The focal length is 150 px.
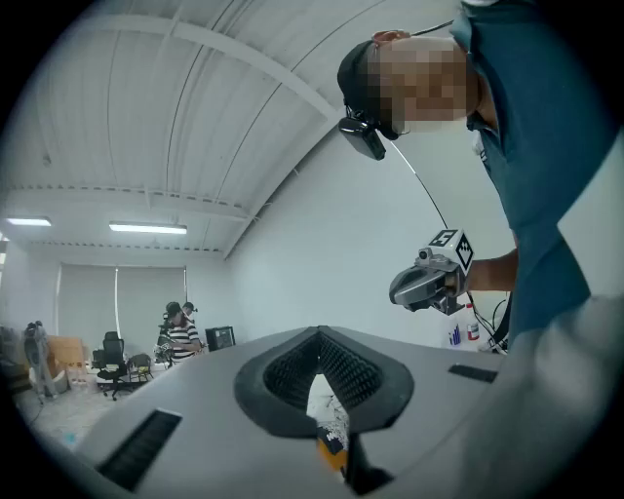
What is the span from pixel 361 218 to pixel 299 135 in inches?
46.78

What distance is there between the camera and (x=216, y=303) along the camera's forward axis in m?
3.426

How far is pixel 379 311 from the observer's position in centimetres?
128.0

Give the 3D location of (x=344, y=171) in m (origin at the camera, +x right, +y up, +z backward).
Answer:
(0.352, 0.893, -1.524)

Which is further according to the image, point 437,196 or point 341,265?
point 341,265

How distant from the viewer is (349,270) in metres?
1.528

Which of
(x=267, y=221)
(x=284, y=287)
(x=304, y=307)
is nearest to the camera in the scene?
(x=304, y=307)

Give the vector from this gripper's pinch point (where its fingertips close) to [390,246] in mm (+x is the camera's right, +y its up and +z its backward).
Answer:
(697, 90, -1147)

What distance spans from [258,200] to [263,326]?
245.8 cm

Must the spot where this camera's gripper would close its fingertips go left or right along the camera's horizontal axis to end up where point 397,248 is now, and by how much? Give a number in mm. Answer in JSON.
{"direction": "right", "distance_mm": 742}

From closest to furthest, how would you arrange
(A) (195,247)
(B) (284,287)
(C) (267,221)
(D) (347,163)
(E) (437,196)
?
(E) (437,196) → (D) (347,163) → (B) (284,287) → (C) (267,221) → (A) (195,247)

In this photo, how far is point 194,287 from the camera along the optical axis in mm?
3210

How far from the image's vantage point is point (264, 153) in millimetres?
1651

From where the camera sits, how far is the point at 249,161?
1684 mm

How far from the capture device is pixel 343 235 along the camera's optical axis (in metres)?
1.565

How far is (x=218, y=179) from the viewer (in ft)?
5.819

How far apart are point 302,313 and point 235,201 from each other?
84.43 inches

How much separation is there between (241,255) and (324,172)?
108.87 inches

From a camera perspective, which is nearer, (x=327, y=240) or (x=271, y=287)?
(x=327, y=240)

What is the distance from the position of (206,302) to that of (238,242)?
1.865m

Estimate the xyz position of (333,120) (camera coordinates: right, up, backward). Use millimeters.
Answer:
(200, 1267, -1154)

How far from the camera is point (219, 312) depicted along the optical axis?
11.163 ft

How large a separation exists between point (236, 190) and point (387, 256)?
7.586 feet

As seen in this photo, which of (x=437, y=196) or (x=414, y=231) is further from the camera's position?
(x=414, y=231)

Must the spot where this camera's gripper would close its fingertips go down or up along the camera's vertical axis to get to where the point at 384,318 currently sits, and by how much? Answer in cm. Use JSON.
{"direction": "down", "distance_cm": 59.4}

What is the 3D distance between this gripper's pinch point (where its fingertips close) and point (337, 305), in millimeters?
1630

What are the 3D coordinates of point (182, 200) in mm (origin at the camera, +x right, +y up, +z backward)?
(-2005, 767, -1760)
